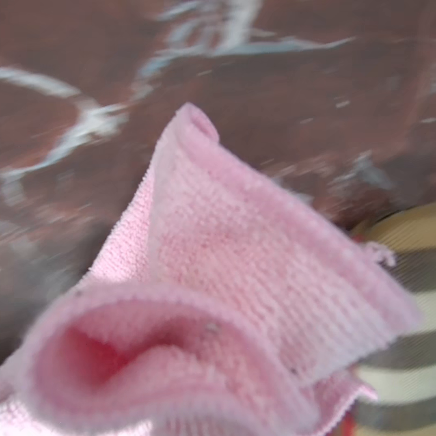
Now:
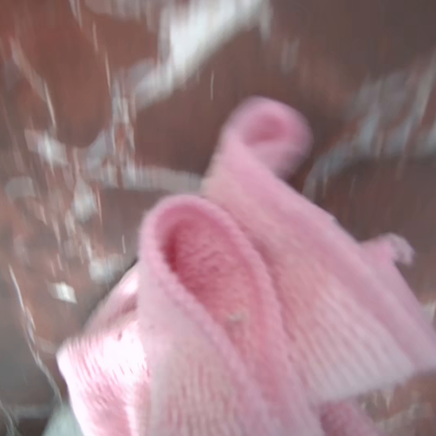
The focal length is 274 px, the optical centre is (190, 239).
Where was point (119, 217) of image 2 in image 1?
out of view
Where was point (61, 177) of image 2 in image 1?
out of view
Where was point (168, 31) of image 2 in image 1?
out of view
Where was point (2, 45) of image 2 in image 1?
out of view
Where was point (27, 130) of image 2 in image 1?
out of view
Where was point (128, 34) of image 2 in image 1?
out of view
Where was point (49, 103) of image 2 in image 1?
out of view
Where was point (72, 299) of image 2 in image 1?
out of view
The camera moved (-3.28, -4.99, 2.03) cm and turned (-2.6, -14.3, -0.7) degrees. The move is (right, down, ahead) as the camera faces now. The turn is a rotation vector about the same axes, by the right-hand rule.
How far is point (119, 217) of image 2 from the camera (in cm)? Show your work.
Match in image 1: out of view, so can't triangulate
Depth by eye ≈ 12.3 cm
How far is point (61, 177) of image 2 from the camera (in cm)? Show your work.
Match in image 1: out of view, so can't triangulate
Depth by eye ≈ 12.3 cm
